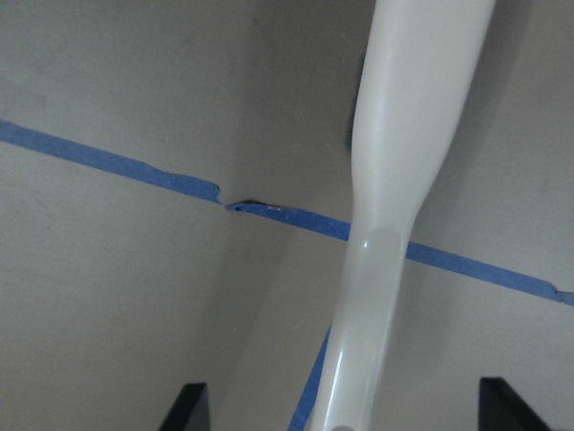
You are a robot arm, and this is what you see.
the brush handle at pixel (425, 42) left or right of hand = right
